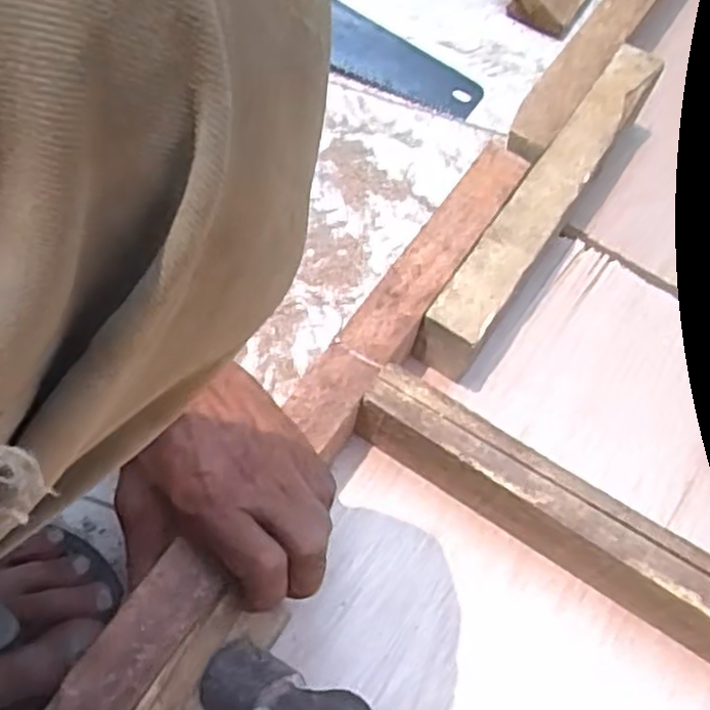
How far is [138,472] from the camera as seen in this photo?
381 millimetres

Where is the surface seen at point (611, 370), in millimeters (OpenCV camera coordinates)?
(177, 11, 523)

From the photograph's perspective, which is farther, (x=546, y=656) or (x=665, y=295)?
(x=665, y=295)

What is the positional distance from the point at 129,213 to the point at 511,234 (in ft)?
1.44

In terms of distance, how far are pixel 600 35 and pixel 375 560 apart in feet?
1.44

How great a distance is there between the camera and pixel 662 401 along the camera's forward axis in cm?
51.4

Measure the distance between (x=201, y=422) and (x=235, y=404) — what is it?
2.2 cm

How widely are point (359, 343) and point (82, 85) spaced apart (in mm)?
382

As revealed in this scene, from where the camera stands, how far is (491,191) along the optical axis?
52.1 centimetres

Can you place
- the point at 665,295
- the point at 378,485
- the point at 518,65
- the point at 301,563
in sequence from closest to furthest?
the point at 301,563 < the point at 378,485 < the point at 665,295 < the point at 518,65

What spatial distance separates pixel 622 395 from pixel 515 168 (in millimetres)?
174

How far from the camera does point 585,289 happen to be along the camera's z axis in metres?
0.55

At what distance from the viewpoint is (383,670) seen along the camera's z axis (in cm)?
41.5

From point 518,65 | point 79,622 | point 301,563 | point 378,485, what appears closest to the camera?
point 301,563

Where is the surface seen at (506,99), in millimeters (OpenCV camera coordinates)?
(135, -227, 674)

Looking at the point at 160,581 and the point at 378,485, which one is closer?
the point at 160,581

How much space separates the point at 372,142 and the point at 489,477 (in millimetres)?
328

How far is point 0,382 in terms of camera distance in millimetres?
87

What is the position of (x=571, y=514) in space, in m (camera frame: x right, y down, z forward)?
(0.118, 0.087, 0.414)

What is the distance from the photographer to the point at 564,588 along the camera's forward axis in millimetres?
449

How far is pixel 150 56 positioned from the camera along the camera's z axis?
0.248 feet

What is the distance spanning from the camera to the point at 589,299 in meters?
0.55

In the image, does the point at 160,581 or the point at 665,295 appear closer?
the point at 160,581
